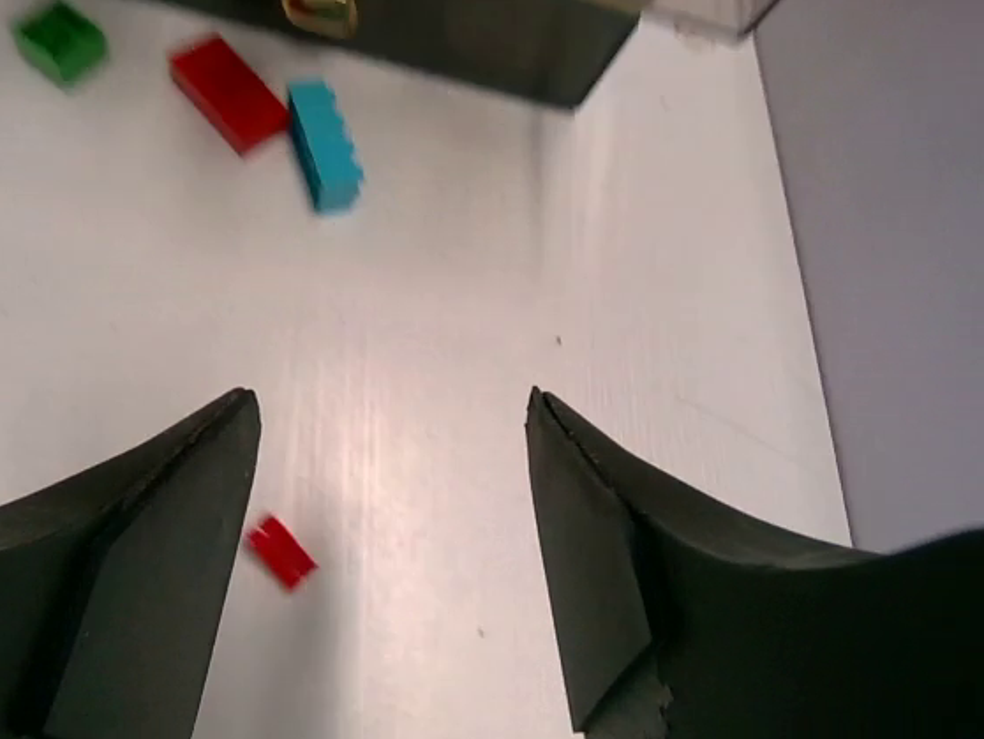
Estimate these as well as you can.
Q1. Suppose the small green square brick at (60,39) was the goal and the gripper had been traveling to the right as the camera sees it. Has it overshot or stopped short?
A1. overshot

Q2. After img = np.fliplr(img), which side of the red lego at (217,82) is the small green square brick at (60,39) on, left or right?
A2. right

Q3. Sorting the image centre and the red lego at (217,82) by x descending, which comes first, the centre or the object?
A3. the centre

